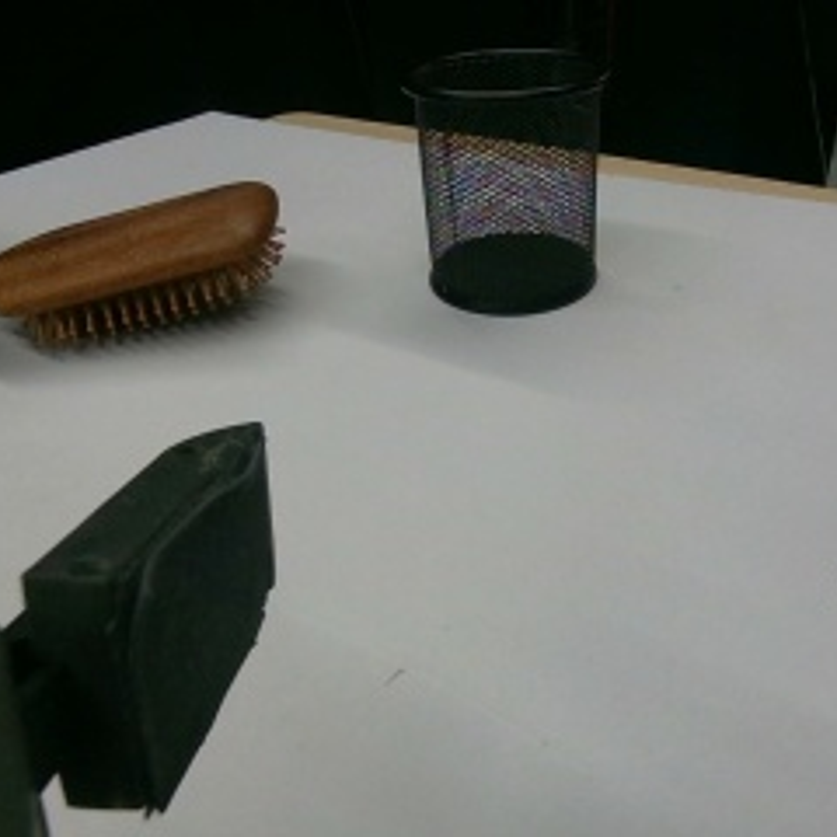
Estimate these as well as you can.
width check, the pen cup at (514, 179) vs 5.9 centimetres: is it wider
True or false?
true
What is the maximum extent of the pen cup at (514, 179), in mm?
124 millimetres
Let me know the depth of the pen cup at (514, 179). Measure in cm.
31.2 centimetres
